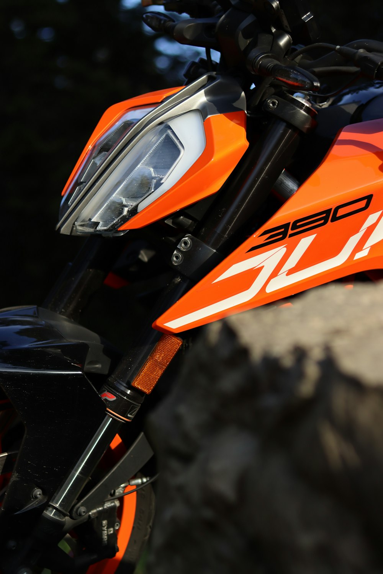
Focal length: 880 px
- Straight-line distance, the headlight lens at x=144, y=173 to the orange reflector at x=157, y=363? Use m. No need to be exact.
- approx. 0.3 m
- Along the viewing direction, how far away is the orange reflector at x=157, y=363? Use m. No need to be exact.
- approx. 1.2 m
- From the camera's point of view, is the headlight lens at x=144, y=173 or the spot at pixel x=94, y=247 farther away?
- the spot at pixel x=94, y=247
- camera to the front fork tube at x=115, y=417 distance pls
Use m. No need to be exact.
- approx. 1.2 m
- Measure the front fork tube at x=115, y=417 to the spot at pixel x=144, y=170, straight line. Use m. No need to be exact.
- approx. 0.4 m
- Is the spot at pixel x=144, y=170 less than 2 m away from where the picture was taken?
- yes
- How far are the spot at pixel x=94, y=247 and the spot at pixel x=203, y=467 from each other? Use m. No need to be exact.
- approx. 0.7 m
